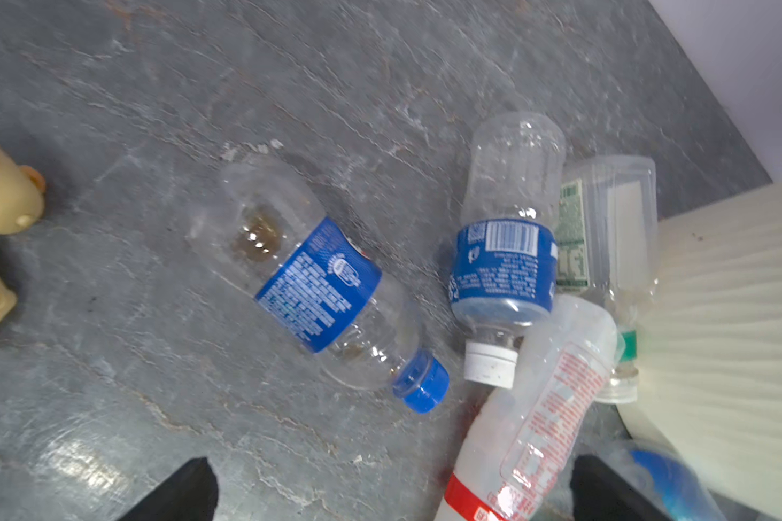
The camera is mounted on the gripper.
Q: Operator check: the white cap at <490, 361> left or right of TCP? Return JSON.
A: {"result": "right"}
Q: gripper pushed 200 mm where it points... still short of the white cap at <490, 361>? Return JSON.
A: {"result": false}
